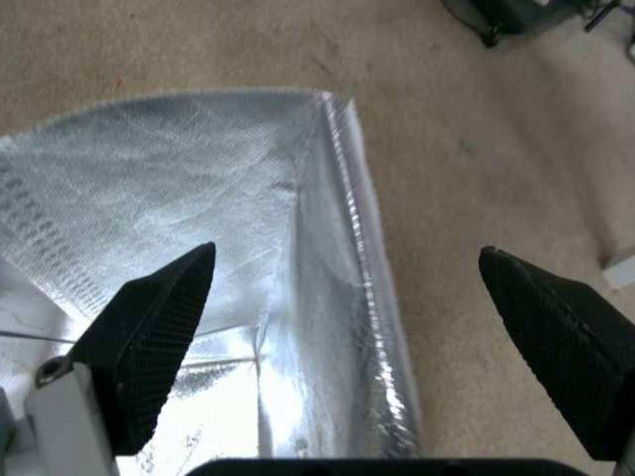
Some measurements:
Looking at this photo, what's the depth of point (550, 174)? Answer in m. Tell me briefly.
In this image, the depth of point (550, 174) is roughly 0.626m.
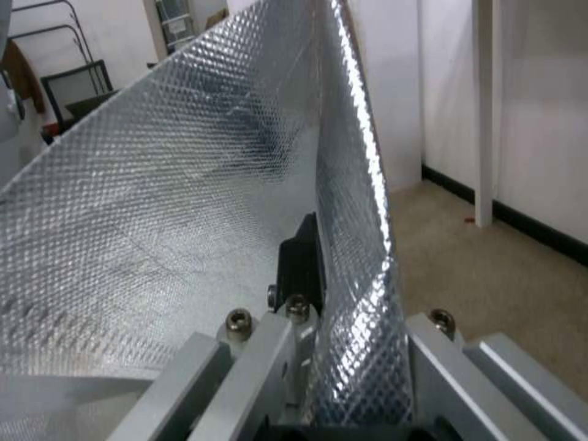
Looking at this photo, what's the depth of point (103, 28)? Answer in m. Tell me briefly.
In this image, the depth of point (103, 28) is roughly 2.358m.
